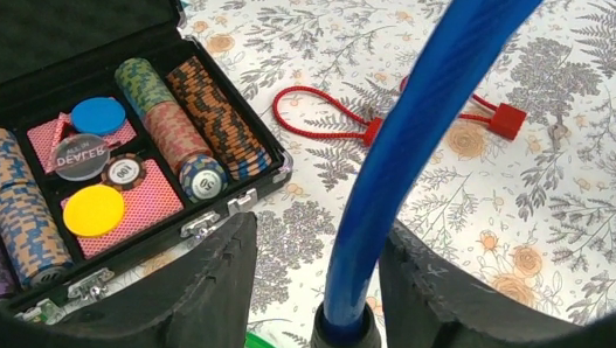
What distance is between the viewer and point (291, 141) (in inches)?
20.56

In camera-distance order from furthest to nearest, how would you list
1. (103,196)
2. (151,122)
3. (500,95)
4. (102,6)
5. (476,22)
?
(500,95) → (102,6) → (151,122) → (103,196) → (476,22)

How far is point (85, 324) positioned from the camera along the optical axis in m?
0.069

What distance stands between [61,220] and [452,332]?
0.436 m

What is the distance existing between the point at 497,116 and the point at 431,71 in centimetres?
50.2

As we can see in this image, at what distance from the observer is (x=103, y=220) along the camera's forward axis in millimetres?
433

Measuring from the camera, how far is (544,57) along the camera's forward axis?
2.020 ft

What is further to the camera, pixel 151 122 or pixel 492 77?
pixel 492 77

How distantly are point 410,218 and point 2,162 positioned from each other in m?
0.367

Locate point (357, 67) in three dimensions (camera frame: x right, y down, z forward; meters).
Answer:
(0.058, -0.125, 0.585)

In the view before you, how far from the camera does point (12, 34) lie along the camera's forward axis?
47.6cm

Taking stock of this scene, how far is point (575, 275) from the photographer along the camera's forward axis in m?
0.459

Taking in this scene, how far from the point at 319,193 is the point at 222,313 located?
397 mm

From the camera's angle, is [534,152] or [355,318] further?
[534,152]

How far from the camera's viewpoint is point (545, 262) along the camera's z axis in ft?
1.523

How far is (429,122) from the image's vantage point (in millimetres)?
77

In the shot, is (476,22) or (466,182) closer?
(476,22)

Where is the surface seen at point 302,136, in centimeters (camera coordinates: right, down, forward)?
(-0.6, -4.0, 52.7)

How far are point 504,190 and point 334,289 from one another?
0.443 meters

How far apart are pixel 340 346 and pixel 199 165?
35.6cm

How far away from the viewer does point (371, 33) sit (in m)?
0.619

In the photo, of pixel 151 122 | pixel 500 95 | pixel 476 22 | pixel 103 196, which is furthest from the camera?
pixel 500 95

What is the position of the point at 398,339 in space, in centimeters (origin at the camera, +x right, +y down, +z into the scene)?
(1.8, 3.3, 10.0)
